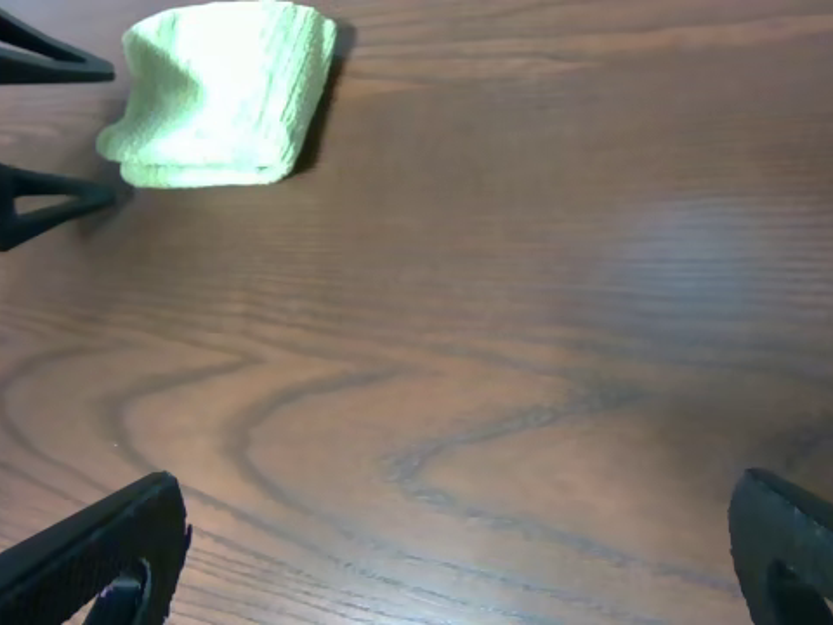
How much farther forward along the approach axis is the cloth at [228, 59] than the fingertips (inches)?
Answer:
13 inches in the pointing direction.
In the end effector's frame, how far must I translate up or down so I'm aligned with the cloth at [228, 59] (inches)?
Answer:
Move 3 inches up.
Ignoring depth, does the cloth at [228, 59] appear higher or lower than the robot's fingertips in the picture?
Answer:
The cloth at [228, 59] is higher in the picture.
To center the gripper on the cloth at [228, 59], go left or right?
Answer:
Easy: left.
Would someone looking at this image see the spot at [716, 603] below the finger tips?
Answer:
Yes.
